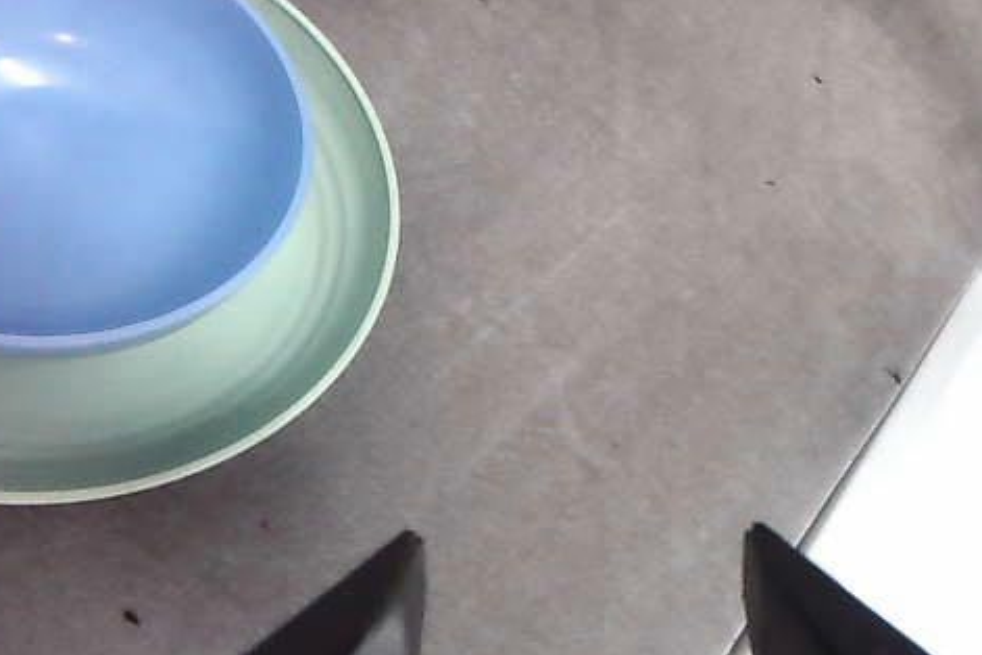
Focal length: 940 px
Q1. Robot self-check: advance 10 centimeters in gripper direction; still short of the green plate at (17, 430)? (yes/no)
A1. yes

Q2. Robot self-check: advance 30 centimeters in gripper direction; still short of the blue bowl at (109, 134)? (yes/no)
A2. no

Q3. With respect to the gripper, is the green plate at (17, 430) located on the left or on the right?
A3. Left, as far as I can tell.

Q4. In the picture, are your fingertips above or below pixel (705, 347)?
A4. In the picture, the fingertips are below pixel (705, 347).

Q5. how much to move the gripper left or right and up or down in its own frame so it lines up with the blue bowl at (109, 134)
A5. The alignment correction needed for the blue bowl at (109, 134) in the gripper frame is 5.8 inches left and 1.0 inches up.

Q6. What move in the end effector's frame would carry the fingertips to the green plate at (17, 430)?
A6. Shift 6.0 inches left, 1.7 inches down and 4.8 inches forward.

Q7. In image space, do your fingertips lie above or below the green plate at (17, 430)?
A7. The fingertips appear below the green plate at (17, 430) in the photo.

